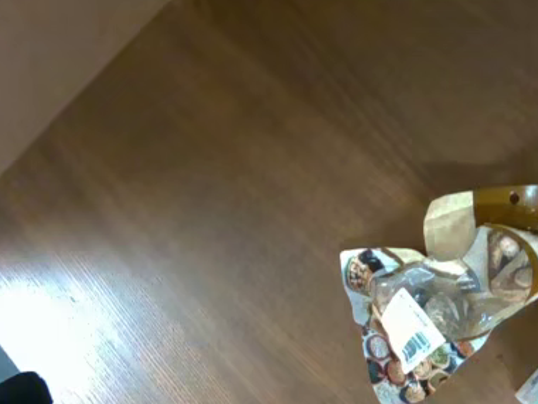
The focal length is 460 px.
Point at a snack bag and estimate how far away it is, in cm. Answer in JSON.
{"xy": [514, 234], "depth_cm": 34.9}
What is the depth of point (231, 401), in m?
0.404
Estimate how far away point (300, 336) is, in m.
0.406
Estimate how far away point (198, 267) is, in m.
0.432
